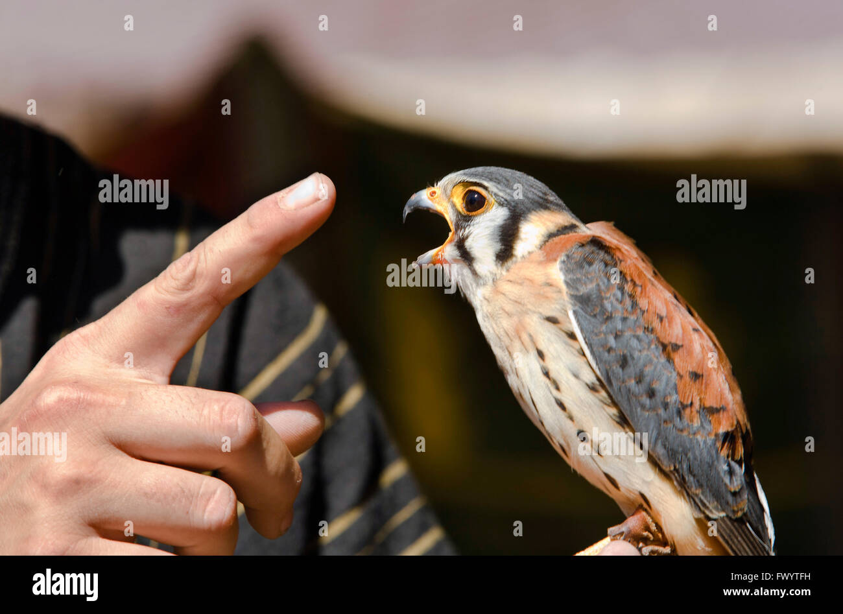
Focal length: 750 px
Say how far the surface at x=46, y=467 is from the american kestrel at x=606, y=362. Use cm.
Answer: 14.7
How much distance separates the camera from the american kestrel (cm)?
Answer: 20.3
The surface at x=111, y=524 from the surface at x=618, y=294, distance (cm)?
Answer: 14.5
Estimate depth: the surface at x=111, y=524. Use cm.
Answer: 19.0
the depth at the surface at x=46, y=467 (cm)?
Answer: 18.6
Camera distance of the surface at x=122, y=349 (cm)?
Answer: 19.2
